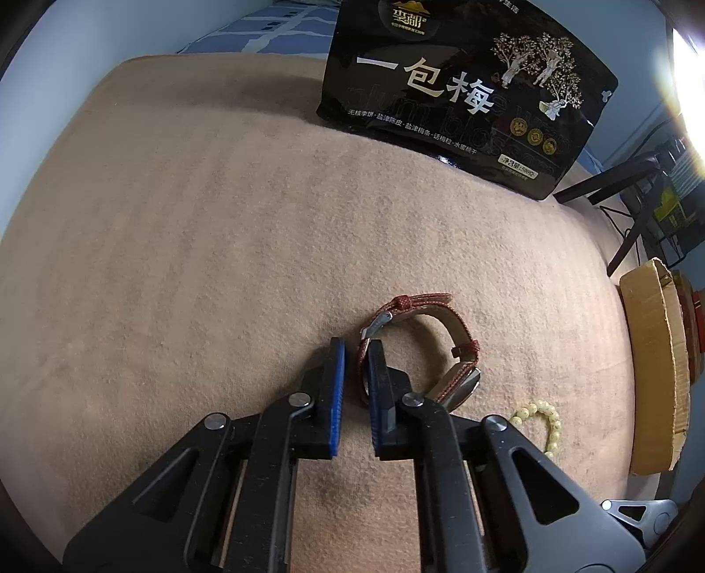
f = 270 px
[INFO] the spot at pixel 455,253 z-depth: 163 mm
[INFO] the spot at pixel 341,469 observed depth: 100 mm
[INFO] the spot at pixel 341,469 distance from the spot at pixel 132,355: 113 mm
